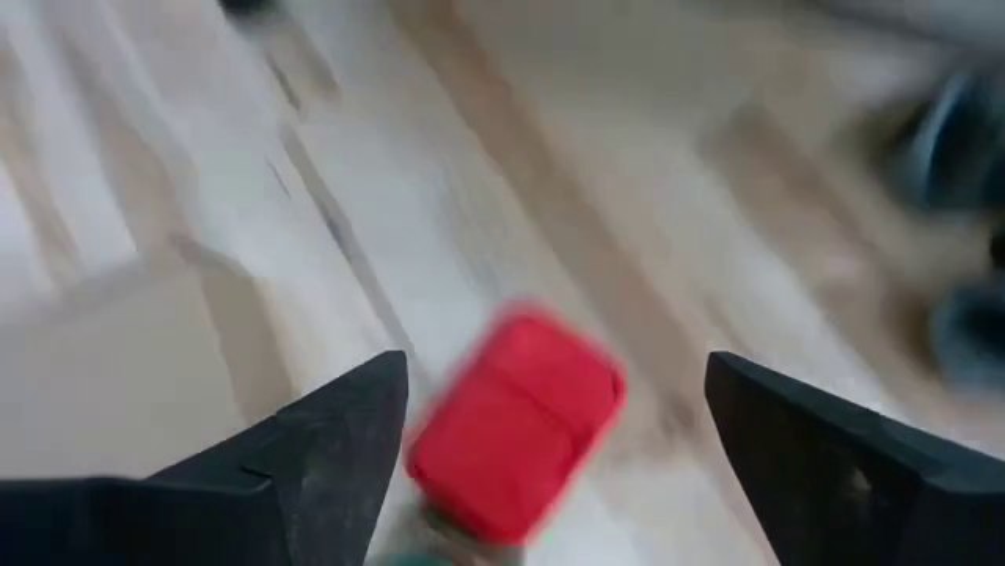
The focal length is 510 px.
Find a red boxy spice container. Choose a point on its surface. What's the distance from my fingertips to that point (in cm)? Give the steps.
Where the fingertips would meet: pixel (562, 373), depth ≈ 10.9 cm
Red boxy spice container: pixel (517, 423), depth ≈ 15.3 cm
Forward = object depth − fingertip depth = 15.3 − 10.9 = 4.4 cm
Right of the fingertips ≈ -0.9 cm
Down from the fingertips ≈ 2.3 cm
Distance = √(forward² + right² + down²) = √(4.4² + (-0.9)² + 2.3²) = 5.0 cm
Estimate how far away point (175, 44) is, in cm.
28.3
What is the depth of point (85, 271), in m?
0.259
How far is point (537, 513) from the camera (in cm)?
14.9
